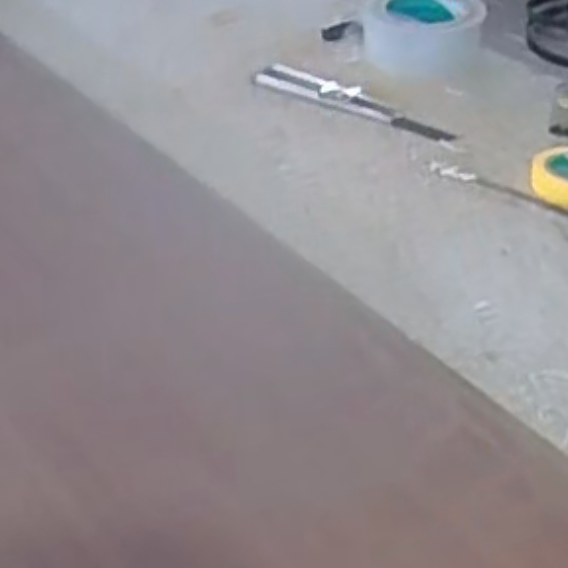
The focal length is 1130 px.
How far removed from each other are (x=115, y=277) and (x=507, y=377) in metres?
0.269

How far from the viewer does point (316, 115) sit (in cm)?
94.9

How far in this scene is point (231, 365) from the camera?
67.5cm

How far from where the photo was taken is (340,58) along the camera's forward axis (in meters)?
1.056

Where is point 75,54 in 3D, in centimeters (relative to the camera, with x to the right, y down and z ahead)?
(-18.6, -20.7, 102.3)

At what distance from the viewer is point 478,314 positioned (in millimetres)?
730

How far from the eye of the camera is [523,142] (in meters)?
0.904

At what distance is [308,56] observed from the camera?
3.494ft

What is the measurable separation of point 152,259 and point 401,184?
20.4 centimetres

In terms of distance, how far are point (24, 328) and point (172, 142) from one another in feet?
0.851

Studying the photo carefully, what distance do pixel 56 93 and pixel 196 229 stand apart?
9.15 inches

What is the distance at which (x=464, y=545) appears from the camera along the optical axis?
0.550 m

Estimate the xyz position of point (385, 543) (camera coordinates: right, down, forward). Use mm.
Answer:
(49, 124, 554)

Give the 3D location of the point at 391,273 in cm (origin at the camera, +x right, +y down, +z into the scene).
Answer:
(7.3, -0.8, 76.0)

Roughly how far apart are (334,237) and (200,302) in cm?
12.7

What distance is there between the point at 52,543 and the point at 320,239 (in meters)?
0.309

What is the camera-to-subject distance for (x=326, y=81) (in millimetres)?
991

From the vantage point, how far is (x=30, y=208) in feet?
2.754
